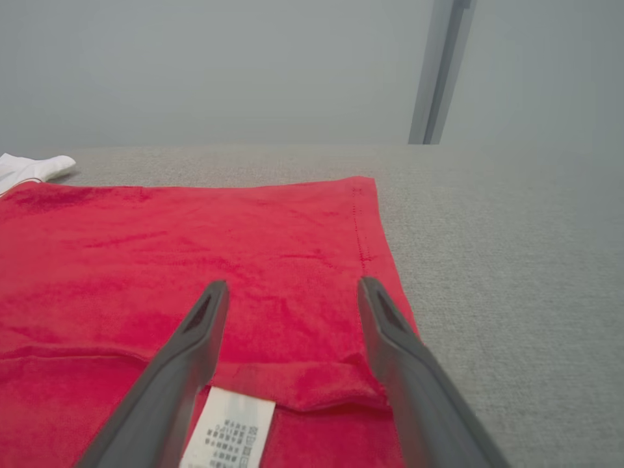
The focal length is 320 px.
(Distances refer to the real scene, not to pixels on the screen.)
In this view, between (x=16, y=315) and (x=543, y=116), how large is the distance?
2.662 ft

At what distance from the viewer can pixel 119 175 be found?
0.28m

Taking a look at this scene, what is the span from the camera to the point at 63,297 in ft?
0.52

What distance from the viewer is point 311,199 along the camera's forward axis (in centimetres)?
23.9

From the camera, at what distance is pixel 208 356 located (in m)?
0.08

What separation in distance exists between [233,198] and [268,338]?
13.0 centimetres

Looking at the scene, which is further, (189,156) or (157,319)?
(189,156)

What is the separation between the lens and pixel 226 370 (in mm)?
118

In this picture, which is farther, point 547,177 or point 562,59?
point 562,59

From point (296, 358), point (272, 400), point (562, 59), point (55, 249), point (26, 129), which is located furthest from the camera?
point (26, 129)

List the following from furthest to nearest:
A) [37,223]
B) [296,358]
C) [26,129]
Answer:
[26,129] > [37,223] > [296,358]

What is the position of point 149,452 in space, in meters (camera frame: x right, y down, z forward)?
(-0.029, 0.038, 0.051)

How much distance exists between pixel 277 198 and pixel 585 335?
19.5cm

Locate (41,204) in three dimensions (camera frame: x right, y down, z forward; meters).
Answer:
(-0.209, -0.024, 0.233)

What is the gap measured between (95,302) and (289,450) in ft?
0.41

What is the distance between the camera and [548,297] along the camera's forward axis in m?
0.18

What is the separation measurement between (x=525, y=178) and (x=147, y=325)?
0.33 metres

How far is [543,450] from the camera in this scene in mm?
118

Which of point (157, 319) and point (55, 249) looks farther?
point (55, 249)

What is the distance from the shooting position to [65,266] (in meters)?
0.18

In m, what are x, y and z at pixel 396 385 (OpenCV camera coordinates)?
(0.020, 0.035, 0.073)

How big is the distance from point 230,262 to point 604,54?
74.6 cm

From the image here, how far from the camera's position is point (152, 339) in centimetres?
14.0
